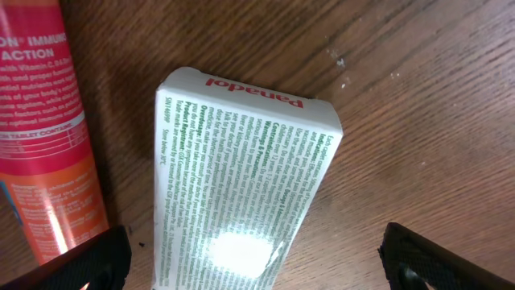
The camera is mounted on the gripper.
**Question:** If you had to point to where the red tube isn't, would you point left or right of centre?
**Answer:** Right.

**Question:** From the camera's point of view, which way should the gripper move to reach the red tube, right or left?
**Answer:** Left.

